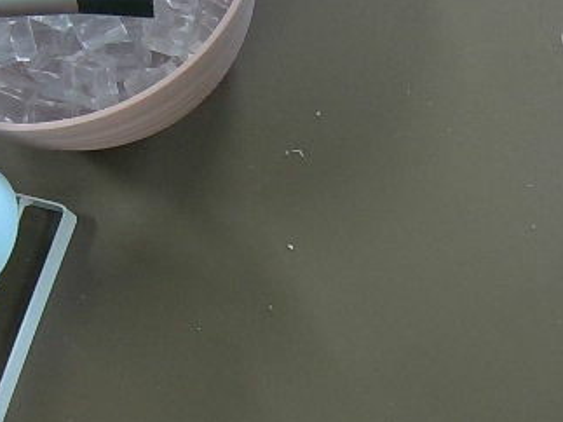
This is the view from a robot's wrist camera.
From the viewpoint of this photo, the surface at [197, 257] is 448 mm away.
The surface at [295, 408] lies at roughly 411 mm from the camera.
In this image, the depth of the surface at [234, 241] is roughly 447 mm.
